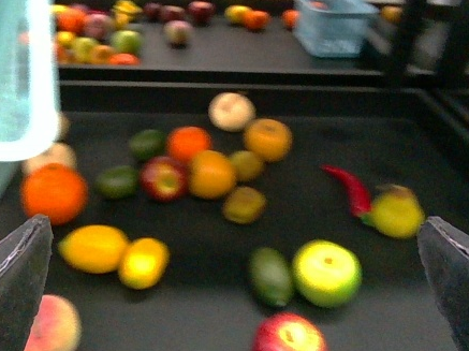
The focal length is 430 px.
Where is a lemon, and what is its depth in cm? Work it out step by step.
Location: (92, 248)
Edges: (67, 234), (121, 260)
Size in the image = sqrt((121 - 67)**2 + (260 - 234)**2) = 60 px
Physical size ~ 8.7 cm
Distance = focal length * physical size / size in the image = 430 * 8.7 / 60 = 62.3 cm
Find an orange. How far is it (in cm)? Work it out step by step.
Location: (54, 192)
Edges: (20, 194), (87, 194)
Size in the image = 87 - 20 = 67 px
Physical size ~ 10.3 cm
Distance = focal length * physical size / size in the image = 430 * 10.3 / 67 = 66.1 cm
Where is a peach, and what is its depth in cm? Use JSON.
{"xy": [54, 337], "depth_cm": 48.0}
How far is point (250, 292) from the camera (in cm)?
60.0
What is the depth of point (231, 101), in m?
1.031
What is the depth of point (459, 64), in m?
1.136
